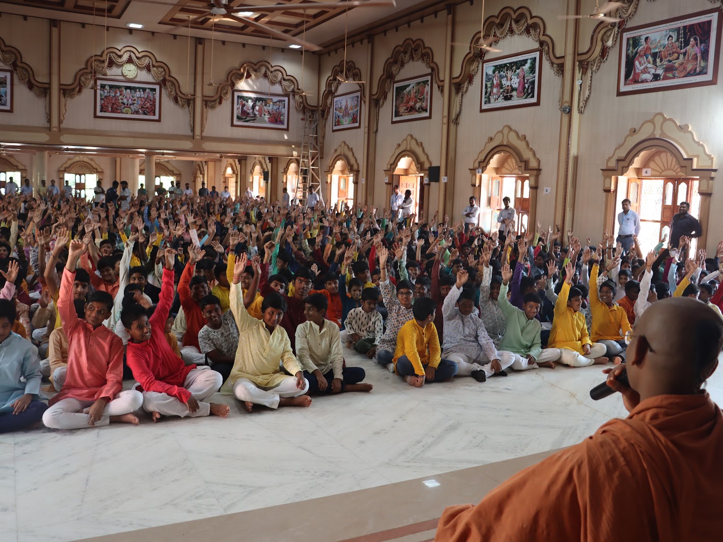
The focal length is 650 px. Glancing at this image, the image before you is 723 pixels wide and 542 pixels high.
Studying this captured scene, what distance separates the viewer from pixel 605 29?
441 inches

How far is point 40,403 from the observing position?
12.5 feet

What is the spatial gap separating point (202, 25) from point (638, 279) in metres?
14.6

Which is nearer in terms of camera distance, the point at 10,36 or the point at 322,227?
the point at 322,227

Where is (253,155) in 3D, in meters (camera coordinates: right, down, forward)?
(-3.47, -3.70, 20.92)

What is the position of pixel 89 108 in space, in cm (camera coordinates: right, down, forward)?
(-755, -449, 1804)

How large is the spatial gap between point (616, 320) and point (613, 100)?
21.3 ft

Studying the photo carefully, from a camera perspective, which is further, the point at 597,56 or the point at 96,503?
the point at 597,56

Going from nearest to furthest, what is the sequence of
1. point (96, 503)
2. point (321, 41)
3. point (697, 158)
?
point (96, 503), point (697, 158), point (321, 41)

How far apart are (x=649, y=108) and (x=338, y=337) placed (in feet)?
27.0

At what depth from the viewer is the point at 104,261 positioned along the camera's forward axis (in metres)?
5.60

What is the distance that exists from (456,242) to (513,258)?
170 cm

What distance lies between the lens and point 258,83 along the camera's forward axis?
19656mm

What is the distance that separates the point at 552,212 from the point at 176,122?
11.6 m

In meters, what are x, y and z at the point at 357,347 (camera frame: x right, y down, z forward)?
(-0.03, 0.69, 5.92)

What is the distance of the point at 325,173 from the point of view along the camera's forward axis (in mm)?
20307

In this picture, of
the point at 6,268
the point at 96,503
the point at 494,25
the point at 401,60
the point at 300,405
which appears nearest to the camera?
the point at 96,503

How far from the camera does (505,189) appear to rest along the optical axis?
1420cm

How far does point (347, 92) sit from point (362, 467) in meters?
16.6

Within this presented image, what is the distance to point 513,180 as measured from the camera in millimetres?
13978

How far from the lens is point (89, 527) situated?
106 inches

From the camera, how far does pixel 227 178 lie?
27.0 meters
